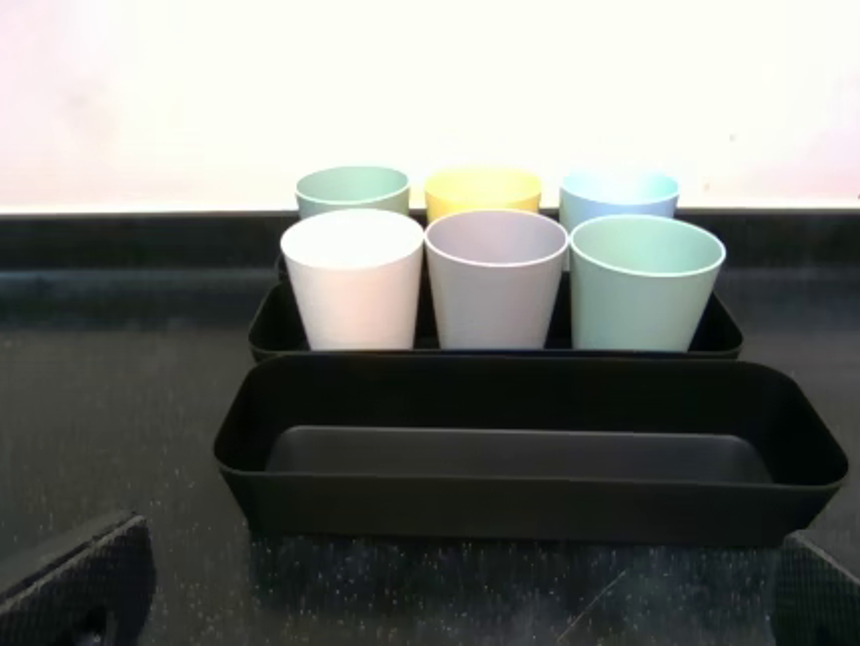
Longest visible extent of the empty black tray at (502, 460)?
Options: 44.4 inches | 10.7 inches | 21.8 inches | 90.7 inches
10.7 inches
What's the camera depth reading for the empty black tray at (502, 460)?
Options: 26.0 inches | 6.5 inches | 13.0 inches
13.0 inches
